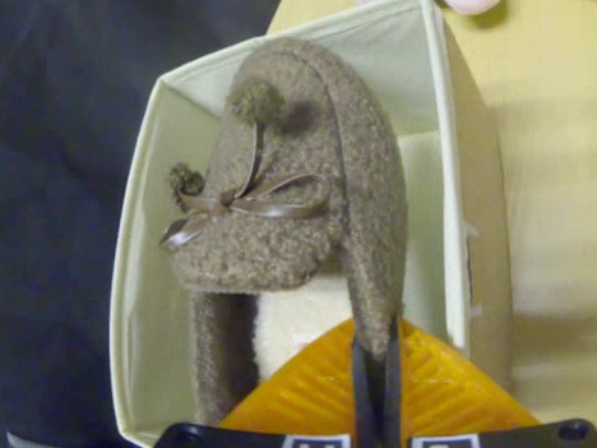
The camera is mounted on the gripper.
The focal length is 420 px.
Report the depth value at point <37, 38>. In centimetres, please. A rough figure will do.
Close to 44 centimetres.
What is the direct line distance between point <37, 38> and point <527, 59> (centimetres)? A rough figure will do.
About 60 centimetres, straight-line.
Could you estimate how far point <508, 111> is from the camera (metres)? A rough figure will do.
Looks like 0.30 metres.
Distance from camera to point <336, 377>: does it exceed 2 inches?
yes
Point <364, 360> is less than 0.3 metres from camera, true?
yes
